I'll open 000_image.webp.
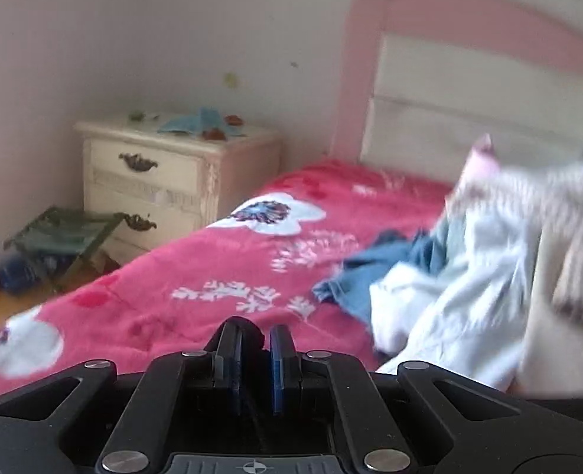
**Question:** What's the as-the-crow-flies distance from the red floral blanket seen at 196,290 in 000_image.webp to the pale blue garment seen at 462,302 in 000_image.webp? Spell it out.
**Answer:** Thirty-six centimetres

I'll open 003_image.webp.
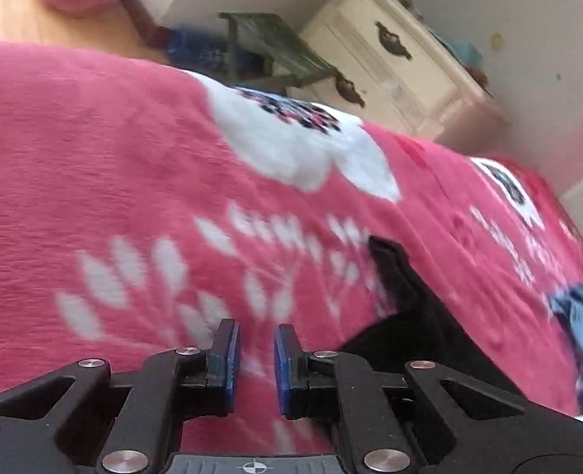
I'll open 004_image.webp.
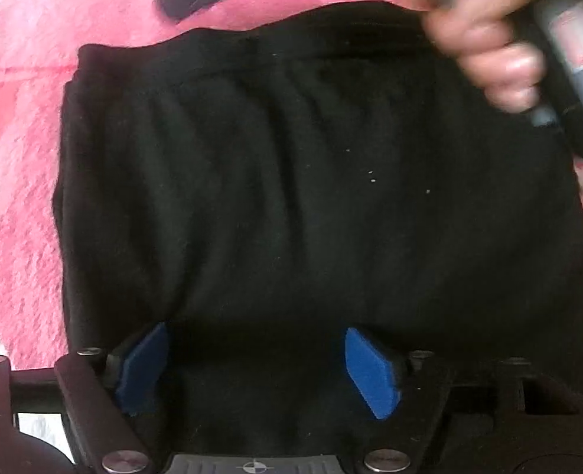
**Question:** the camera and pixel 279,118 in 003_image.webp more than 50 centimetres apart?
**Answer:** No

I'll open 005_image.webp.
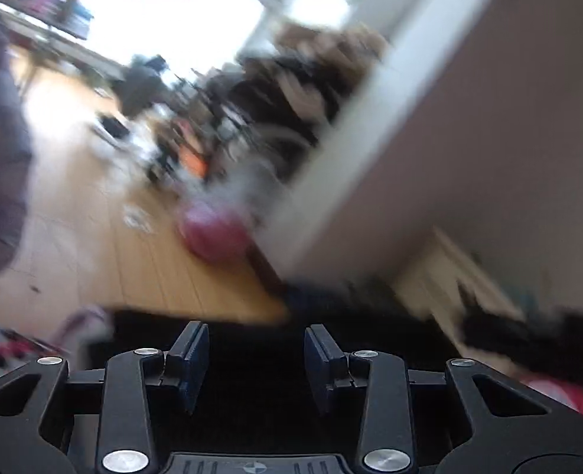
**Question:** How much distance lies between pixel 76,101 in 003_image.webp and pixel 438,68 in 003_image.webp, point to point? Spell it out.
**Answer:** Ninety-nine centimetres

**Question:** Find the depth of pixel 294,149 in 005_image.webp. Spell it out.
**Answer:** One hundred seventy-nine centimetres

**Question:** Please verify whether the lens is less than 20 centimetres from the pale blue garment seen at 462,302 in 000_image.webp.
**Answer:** No

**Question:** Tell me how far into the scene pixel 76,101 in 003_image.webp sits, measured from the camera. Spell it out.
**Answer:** Seventeen centimetres

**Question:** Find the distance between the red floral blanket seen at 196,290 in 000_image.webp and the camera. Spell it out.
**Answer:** Sixty-one centimetres

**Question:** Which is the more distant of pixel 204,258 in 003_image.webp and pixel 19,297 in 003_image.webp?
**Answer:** Pixel 204,258 in 003_image.webp

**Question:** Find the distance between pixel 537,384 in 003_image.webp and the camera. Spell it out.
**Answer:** Thirty-five centimetres

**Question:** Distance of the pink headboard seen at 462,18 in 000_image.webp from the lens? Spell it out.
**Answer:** One hundred one centimetres

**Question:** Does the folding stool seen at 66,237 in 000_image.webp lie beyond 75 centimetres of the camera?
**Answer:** Yes

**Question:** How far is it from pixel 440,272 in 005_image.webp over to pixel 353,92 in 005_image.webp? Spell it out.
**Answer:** Seventy-six centimetres

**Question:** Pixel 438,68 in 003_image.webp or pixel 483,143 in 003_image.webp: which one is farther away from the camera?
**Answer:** Pixel 483,143 in 003_image.webp

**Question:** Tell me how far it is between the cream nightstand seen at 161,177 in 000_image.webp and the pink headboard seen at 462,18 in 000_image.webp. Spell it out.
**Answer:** Ninety-one centimetres

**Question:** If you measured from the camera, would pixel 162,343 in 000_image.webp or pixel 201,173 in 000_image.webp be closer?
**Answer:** Pixel 162,343 in 000_image.webp

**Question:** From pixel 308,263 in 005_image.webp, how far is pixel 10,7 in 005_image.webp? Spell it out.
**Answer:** One hundred thirty-five centimetres

